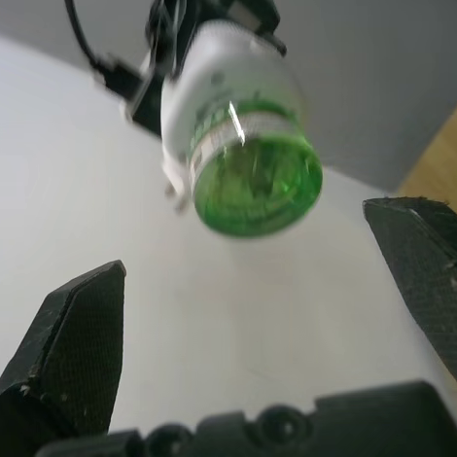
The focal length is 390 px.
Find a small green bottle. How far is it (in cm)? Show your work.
Position in the image: (257, 201)
Edges: (243, 101), (266, 234)
Size in pixels = √((266 − 243)² + (234 − 101)²) = 135 px
Actual size ≈ 5.2 cm
Distance from the camera = focal length × actual size ÷ size in pixels = 390 × 5.2 ÷ 135 = 15.0 cm
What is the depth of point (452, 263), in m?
0.068
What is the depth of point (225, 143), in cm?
12.9
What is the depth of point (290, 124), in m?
0.137
